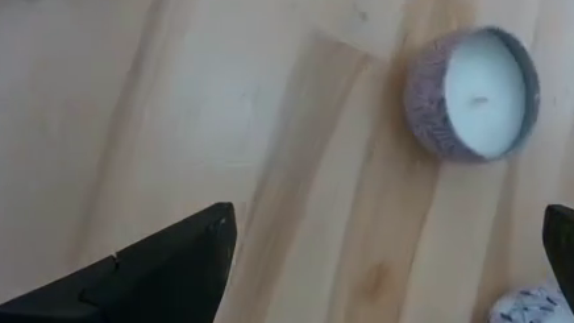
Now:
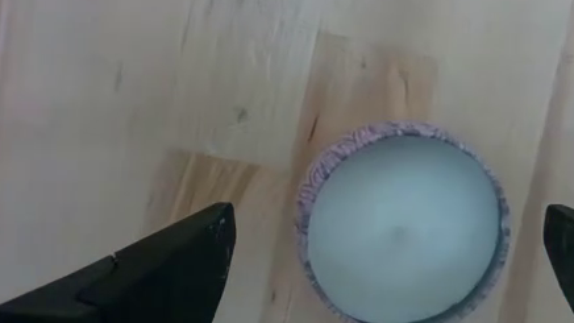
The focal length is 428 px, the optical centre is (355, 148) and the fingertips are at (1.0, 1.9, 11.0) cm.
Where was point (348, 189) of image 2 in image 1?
[459, 67]
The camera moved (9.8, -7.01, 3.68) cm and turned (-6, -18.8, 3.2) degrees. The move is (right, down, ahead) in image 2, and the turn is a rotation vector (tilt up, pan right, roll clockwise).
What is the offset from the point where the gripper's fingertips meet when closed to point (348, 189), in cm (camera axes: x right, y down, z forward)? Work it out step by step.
In image 1: (459, 67)
Lens distortion: small
Without the rotation = (459, 67) rotated by (6, 18.8, -3.2) degrees = (626, -8)
Disparity in x = 626 - 348 = 278 px
Pixels from centre = 626 - 355 = 271 px
Depth = (focal length * move right - pixels from centre * move ahead) / disparity = (428 * 9.8 - 271 * 3.68) / 278 = (4194.4 - 997.28) / 278 = 3197.12 / 278 = 11.5 cm
Right of the camera = (x - centre x) * depth / focal length = (348 - 355) * 11.5 / 428 = -0.2 cm
Down from the camera = (y - centre y) * depth / focal length = (189 - 148) * 11.5 / 428 = 1.1 cm
Offset = (right, down, depth) - fingertips = (-0.2, 1.1, 11.5) - (1.0, 1.9, 11.0) = (-1.2, -0.8, 0.5) cm
Between the fingers? maybe
